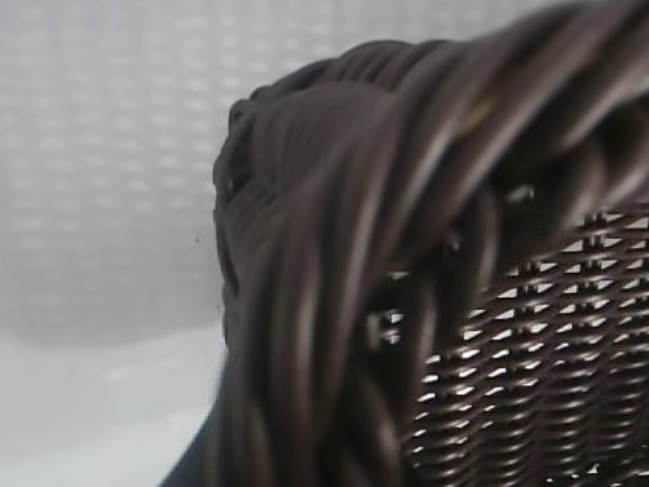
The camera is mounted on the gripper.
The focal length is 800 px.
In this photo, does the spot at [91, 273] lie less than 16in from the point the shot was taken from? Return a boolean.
true
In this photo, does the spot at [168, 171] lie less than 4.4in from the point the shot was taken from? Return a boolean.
false
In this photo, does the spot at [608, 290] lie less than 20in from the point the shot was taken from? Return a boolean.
true
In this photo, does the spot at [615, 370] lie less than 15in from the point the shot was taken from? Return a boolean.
true
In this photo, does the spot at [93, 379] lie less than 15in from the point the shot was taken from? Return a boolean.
true
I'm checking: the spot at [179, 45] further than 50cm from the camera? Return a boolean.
false
